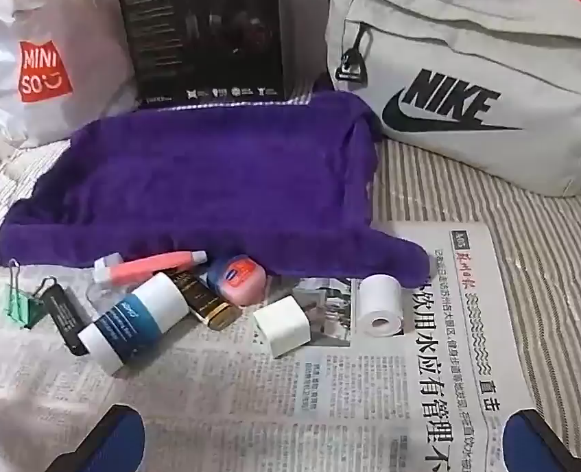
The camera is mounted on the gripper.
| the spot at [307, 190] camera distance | 38.5 centimetres. |
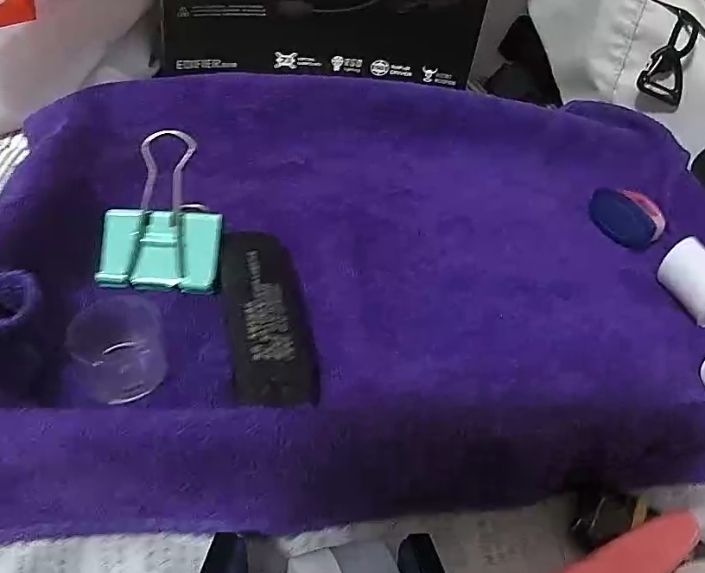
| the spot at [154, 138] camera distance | 23.4 centimetres. |
